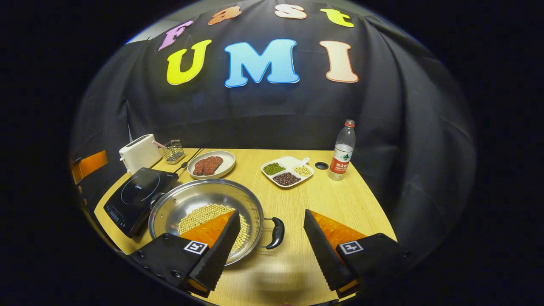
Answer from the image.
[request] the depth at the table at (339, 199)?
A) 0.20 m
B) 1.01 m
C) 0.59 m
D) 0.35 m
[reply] D)
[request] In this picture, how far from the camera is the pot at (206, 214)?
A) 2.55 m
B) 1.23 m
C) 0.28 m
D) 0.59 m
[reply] C)
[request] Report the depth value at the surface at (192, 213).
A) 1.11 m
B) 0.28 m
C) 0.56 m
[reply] B)
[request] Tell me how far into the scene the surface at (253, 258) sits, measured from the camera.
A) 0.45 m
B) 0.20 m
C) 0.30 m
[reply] B)
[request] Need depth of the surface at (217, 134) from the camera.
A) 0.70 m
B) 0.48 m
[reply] A)
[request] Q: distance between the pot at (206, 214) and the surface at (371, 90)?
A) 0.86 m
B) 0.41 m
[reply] A)
